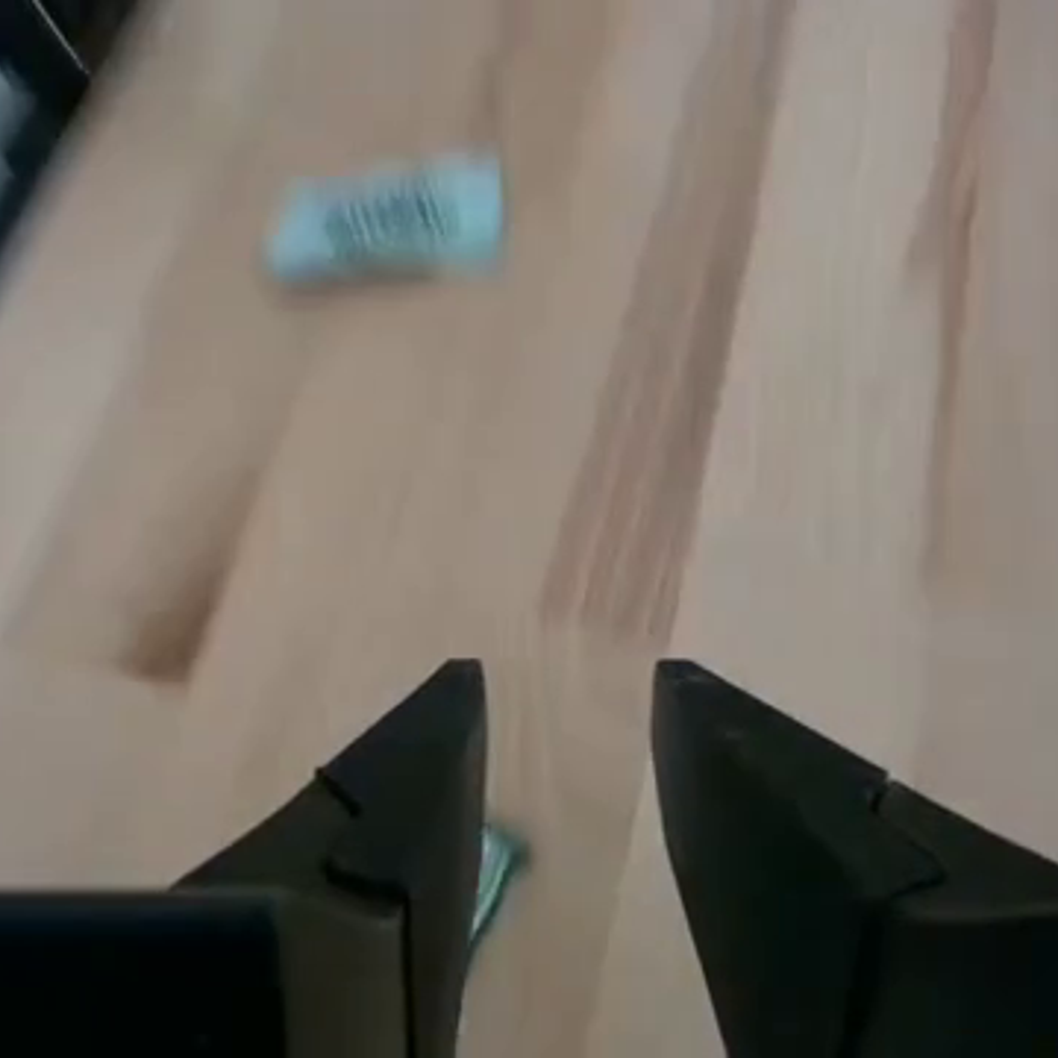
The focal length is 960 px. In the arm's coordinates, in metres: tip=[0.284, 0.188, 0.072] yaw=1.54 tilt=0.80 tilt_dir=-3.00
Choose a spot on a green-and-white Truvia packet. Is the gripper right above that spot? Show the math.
Green-and-white Truvia packet: pixel (412, 218)
Going straight down, the gripper lands at: (600, 808)
Offset right in the image ≈ -0.038 m
Offset up in the image ≈ 0.143 m
Image right, in the arm's axes = (cos(yaw), sin(yaw)) = (cos(1.54), sin(1.54)) = (0.031, 1.000)
Image up, in the arm's axes = (-sin(yaw), cos(yaw)) = (-1.000, 0.031)
Move = offset right × image right + offset up × image up = -0.038 × (0.031, 1.000) + 0.143 × (-1.000, 0.031) = (-0.144, -0.034) m
Target = tip + move = (0.284, 0.188) + (-0.144, -0.034) = (0.140, 0.154) m
Length of the move = √((-0.144)² + (-0.034)²) = 0.148 m
Lined up (within 0.02 m)? 0.148 ≥ 0.02, so no
